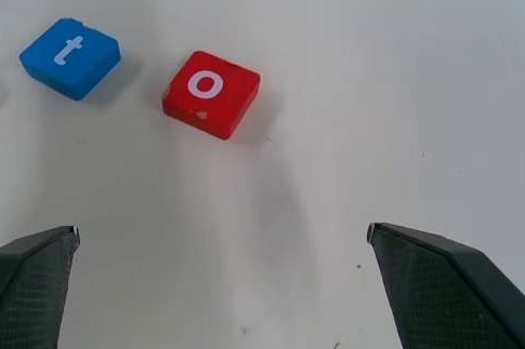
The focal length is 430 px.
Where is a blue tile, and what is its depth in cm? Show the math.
Pixel: (73, 55)
Edge pixels: (45, 83), (97, 31)
Span in the image = sqrt((97 - 45)^2 + (83 - 31)^2) = 74 px
Actual span ≈ 3.3 cm
Distance = focal length * actual span / span in the image = 430 * 3.3 / 74 = 19.2 cm
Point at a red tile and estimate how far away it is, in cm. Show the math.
Pixel: (212, 91)
Edge pixels: (174, 76), (247, 109)
Span in the image = sqrt((247 - 174)^2 + (109 - 76)^2) = 80 px
Actual span ≈ 3.4 cm
Distance = focal length * actual span / span in the image = 430 * 3.4 / 80 = 18.3 cm
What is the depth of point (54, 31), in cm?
19.1
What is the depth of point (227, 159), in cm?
17.4
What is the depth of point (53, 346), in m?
0.088
